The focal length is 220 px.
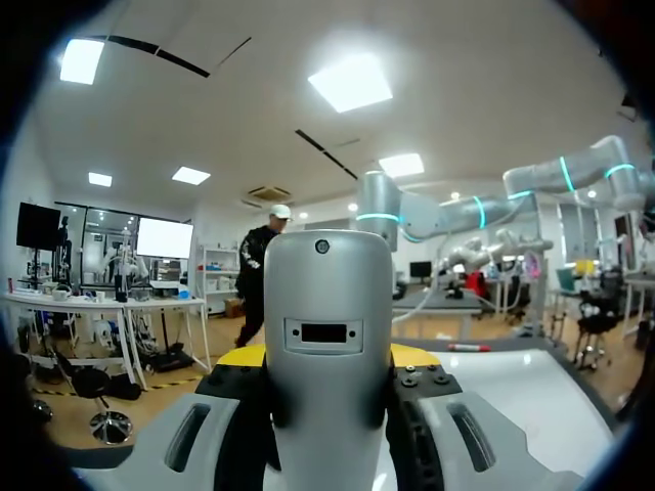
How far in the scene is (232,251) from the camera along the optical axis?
4.720 meters

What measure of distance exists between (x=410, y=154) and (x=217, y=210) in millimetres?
4270

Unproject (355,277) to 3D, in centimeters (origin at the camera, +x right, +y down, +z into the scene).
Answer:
(0.8, 0.8, 7.1)

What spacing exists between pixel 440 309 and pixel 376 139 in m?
2.208

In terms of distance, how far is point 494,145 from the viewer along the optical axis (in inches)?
83.97

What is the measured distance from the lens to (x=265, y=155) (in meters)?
2.813

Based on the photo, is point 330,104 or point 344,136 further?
point 344,136

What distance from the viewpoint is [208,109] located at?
5.387 feet

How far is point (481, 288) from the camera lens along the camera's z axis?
129.08 inches

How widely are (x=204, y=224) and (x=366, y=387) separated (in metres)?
5.186

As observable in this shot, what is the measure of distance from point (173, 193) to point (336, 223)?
12.746 ft

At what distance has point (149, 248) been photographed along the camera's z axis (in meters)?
1.506

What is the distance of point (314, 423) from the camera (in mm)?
64

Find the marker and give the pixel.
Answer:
[471,348]

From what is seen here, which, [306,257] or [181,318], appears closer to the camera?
[306,257]

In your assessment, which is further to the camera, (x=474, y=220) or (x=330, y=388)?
(x=474, y=220)

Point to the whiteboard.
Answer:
[512,378]

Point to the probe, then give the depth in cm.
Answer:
(328, 348), 6.8 cm

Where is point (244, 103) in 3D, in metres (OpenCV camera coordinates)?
(-0.905, -1.531, 1.693)

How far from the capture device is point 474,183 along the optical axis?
11.229ft
